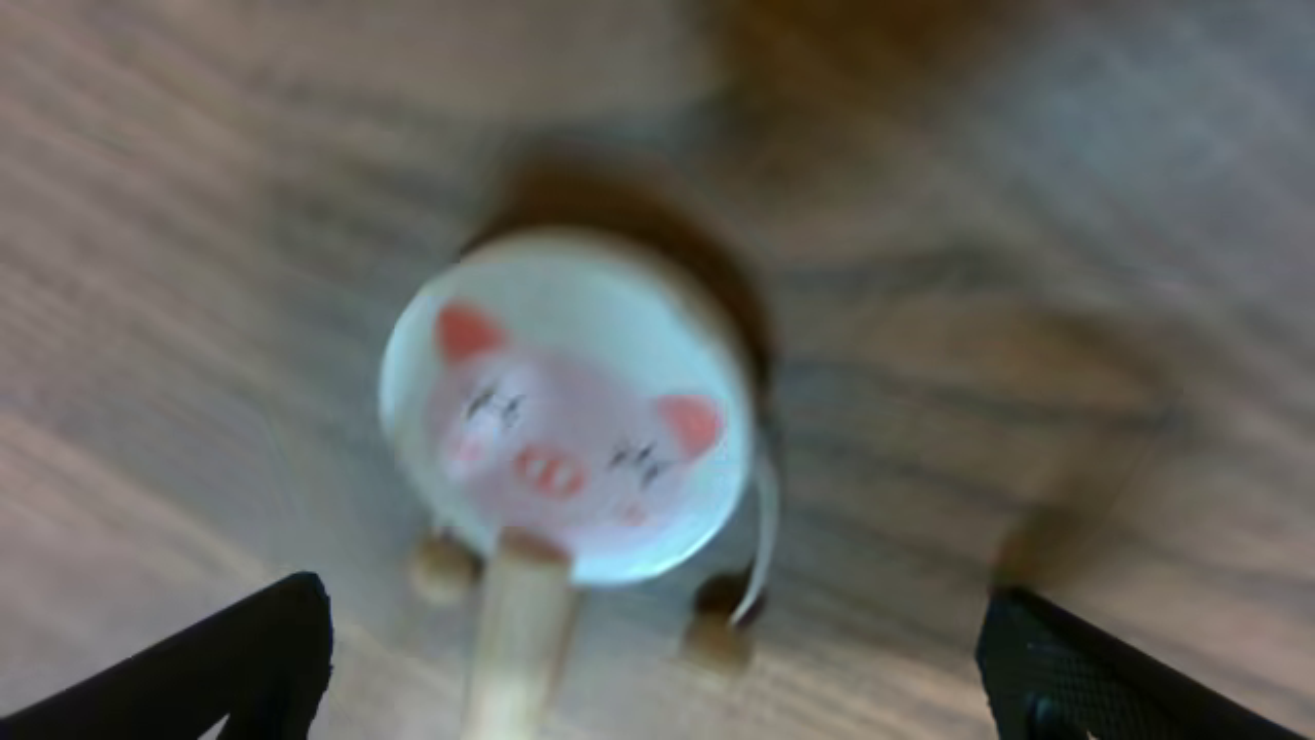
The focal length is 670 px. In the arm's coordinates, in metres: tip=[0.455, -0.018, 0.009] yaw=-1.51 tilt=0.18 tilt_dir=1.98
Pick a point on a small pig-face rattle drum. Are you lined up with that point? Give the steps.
Small pig-face rattle drum: pixel (568, 393)
Going straight down, the gripper lands at: (662, 586)
Error right in the picture: about -0.012 m
Error up in the picture: about 0.031 m
Picture right, in the arm's axes = (cos(yaw), sin(yaw)) = (cos(-1.51), sin(-1.51)) = (0.061, -0.998)
Picture up, in the arm's axes = (-sin(yaw), cos(yaw)) = (0.998, 0.061)
Move = error right * picture right + error up * picture up = -0.012 * (0.061, -0.998) + 0.031 * (0.998, 0.061) = (0.030, 0.014) m
New position = tip + move = (0.455, -0.018) + (0.030, 0.014) = (0.485, -0.004) m
Length of the move = sqrt(0.030^2 + 0.014^2) = 0.033 m
Lined up (within 0.02 m)? 0.033 >= 0.02, so no
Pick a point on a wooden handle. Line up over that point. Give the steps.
Wooden handle: pixel (527, 613)
Going straight down, the gripper lands at: (662, 586)
Error right in the picture: about -0.022 m
Error up in the picture: about -0.010 m
Picture right, in the arm's axes = (cos(yaw), sin(yaw)) = (cos(-1.51), sin(-1.51)) = (0.061, -0.998)
Picture up, in the arm's axes = (-sin(yaw), cos(yaw)) = (0.998, 0.061)
Move = error right * picture right + error up * picture up = -0.022 * (0.061, -0.998) + (-0.010) * (0.998, 0.061) = (-0.011, 0.021) m
New position = tip + move = (0.455, -0.018) + (-0.011, 0.021) = (0.444, 0.003) m
Length of the move = sqrt((-0.011)^2 + 0.021^2) = 0.024 m
Lined up before the move (within 0.02 m)? 0.024 >= 0.02, so no
